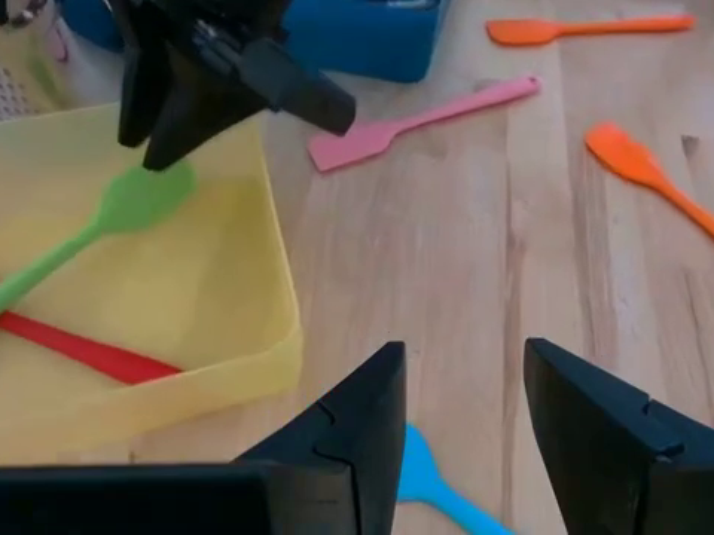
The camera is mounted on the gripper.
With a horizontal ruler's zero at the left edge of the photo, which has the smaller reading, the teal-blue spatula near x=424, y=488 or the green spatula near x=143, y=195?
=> The green spatula
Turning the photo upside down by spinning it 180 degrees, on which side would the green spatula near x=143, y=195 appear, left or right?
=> Right
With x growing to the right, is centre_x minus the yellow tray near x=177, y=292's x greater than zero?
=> Yes
